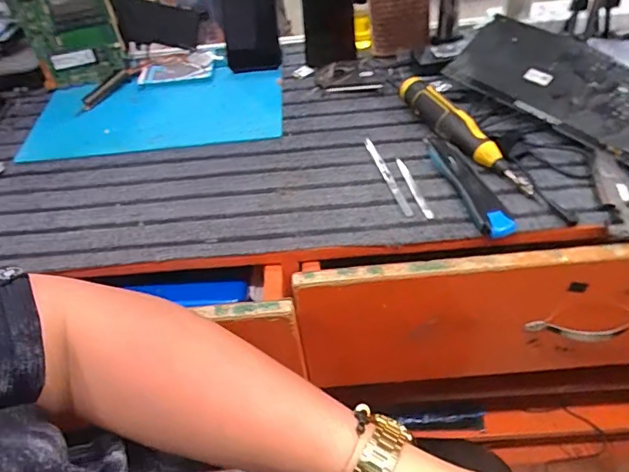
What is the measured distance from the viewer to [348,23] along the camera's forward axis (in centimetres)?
79.5

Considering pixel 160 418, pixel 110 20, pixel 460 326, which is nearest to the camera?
pixel 160 418

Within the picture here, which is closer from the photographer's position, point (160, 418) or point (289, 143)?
point (160, 418)

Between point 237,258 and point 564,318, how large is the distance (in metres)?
0.350

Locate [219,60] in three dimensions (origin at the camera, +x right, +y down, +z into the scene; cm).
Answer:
(-15.3, -28.2, 80.7)

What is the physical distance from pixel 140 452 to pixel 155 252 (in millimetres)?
207

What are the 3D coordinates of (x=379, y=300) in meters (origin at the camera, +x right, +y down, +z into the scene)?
(0.064, 0.063, 0.492)

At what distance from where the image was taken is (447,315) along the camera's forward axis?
51.3 centimetres

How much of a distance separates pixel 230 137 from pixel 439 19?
0.384m

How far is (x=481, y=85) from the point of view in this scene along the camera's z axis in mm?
658

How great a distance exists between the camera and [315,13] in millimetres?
806

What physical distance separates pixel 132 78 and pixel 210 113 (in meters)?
0.192

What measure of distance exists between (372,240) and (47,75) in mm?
624

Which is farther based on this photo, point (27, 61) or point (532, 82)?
point (27, 61)

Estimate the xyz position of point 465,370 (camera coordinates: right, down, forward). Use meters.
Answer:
(0.180, 0.160, 0.601)

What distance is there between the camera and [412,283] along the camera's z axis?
481 millimetres

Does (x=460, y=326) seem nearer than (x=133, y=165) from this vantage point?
Yes

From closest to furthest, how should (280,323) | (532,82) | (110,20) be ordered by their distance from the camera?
(280,323) < (532,82) < (110,20)

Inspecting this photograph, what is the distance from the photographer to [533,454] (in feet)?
3.039

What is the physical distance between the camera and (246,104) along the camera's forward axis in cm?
70.7

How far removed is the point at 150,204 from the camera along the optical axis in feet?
1.911

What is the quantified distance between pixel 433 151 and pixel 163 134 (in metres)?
0.357

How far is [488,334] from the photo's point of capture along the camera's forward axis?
1.790 ft
